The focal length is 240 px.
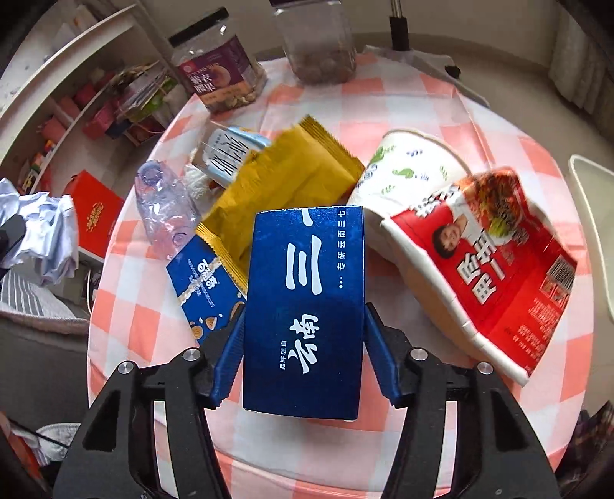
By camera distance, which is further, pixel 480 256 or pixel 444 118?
pixel 444 118

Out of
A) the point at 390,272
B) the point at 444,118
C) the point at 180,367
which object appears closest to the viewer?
the point at 180,367

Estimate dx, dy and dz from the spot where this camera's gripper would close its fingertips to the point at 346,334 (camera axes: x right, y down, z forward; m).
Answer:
(0.016, 0.000, -0.031)

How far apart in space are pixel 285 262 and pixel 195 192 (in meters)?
0.170

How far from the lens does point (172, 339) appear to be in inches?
7.49

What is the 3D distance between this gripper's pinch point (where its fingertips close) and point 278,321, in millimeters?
29

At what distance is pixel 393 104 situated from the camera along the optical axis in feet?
0.741

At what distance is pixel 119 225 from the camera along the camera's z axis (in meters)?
0.292

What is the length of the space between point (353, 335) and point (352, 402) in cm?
3.2

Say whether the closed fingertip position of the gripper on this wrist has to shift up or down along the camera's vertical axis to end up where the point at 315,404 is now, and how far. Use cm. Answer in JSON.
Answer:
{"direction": "down", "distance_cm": 3.2}

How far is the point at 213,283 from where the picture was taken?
174mm

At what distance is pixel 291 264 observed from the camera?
0.111 m

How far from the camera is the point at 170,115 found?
0.887 m

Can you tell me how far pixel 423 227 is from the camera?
102 millimetres

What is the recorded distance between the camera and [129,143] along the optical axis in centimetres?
101.4

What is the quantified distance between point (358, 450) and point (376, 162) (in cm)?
19.9

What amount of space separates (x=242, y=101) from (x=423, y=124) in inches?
10.31

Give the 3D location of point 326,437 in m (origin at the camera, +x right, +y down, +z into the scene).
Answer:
(0.014, 0.131, 0.128)

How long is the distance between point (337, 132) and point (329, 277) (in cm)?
18.6

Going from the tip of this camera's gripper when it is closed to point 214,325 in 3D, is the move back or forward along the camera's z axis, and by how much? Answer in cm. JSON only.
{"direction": "forward", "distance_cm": 3.2}

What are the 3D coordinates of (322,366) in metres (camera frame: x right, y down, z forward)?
(0.007, 0.051, 0.095)

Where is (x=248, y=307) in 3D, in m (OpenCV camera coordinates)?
(-0.028, 0.027, 0.109)

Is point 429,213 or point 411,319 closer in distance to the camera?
point 429,213

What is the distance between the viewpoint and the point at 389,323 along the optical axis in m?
0.150

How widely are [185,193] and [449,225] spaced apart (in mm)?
233

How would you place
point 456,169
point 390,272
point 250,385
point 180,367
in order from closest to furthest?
1. point 180,367
2. point 250,385
3. point 456,169
4. point 390,272

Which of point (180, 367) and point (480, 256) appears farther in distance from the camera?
point (480, 256)
